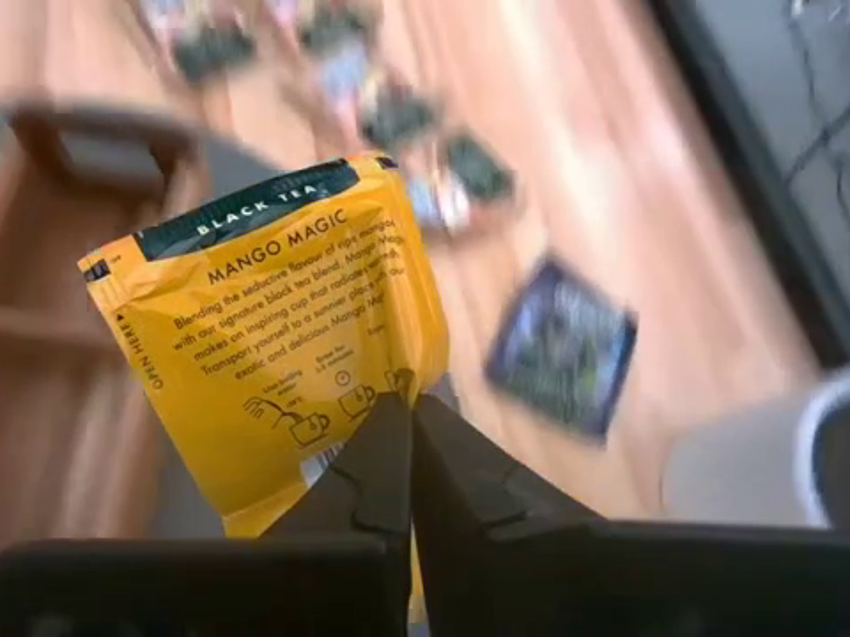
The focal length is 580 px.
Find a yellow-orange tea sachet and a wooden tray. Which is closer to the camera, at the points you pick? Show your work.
Yellow-orange tea sachet: pixel (271, 319), depth ≈ 10.1 cm
Wooden tray: pixel (22, 374), depth ≈ 22.3 cm
Compare the depths: 10.1 < 22.3
Answer: yellow-orange tea sachet
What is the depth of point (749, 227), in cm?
33.7
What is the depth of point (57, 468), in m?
0.219
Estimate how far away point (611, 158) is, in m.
0.340
